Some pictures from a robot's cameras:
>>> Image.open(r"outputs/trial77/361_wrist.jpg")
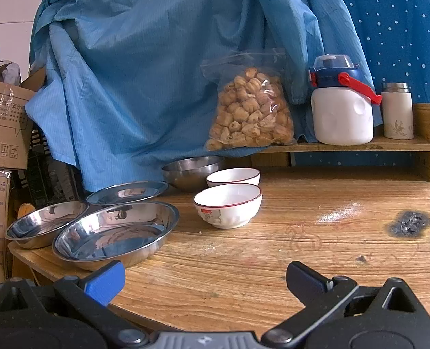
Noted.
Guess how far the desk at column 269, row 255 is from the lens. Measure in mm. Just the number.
279
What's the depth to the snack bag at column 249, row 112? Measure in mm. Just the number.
441
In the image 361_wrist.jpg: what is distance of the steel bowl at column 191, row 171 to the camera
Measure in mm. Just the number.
463
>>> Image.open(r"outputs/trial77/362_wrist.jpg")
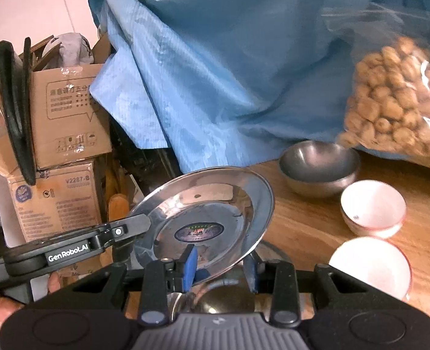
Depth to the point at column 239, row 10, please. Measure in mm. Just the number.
277
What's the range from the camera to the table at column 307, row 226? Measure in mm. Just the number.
273
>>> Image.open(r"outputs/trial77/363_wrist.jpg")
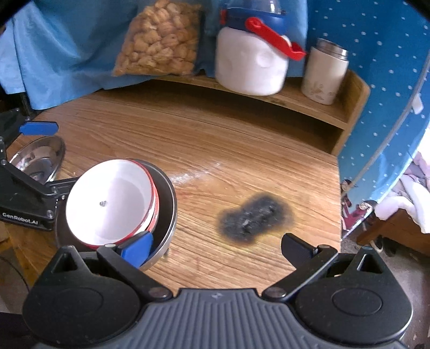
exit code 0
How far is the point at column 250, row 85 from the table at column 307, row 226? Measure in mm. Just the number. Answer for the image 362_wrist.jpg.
265
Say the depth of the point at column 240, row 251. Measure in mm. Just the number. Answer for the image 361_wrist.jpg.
292
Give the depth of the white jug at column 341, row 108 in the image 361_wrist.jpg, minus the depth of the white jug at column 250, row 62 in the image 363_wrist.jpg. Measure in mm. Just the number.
119
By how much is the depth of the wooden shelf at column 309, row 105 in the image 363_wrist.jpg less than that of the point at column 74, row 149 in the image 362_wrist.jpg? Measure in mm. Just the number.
114
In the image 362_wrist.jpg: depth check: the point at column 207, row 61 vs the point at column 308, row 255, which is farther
point at column 207, row 61
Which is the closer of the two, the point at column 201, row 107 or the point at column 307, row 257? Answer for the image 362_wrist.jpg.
point at column 307, row 257
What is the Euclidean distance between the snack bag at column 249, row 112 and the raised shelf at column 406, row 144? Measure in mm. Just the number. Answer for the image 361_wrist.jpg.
288
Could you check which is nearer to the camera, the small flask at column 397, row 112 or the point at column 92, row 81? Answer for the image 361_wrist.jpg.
small flask at column 397, row 112
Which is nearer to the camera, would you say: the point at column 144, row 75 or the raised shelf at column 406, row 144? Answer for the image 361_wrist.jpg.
raised shelf at column 406, row 144
